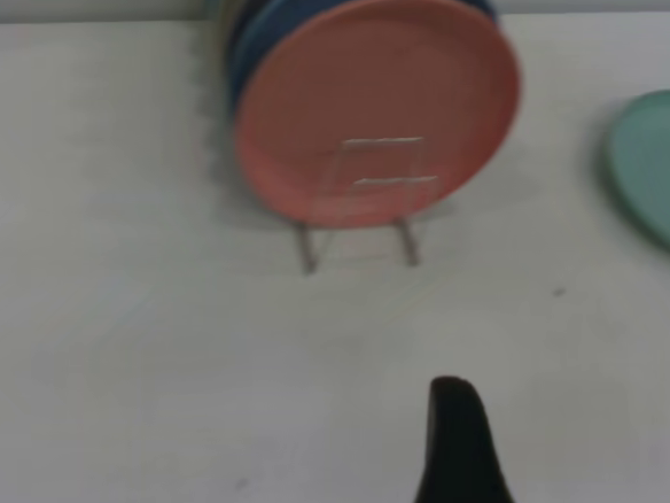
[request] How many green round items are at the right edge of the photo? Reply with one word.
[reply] One
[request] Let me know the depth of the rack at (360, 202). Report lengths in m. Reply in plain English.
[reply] Measured from the camera, the rack at (360, 202) is 0.526 m away.
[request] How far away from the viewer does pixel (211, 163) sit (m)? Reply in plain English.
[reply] By my estimate, pixel (211, 163) is 0.573 m from the camera.
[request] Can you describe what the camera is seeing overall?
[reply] A reddish round plate stands upright in a wire rack on a pale surface, with a blue one and others partly hidden behind it. Part of a green round item shows at the right edge. A dark, tapered gripper part pokes up from the bottom, and the image is a bit blurry.
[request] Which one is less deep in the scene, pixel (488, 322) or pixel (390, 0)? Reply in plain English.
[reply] Between pixel (390, 0) and pixel (488, 322), the nearer to the camera turns out to be pixel (390, 0).
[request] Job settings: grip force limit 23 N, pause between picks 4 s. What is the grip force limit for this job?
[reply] 23 N
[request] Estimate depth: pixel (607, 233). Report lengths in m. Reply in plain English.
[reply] The z-distance from the camera to pixel (607, 233) is 0.593 m.
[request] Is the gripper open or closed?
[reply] Can't tell; only one dark part shows
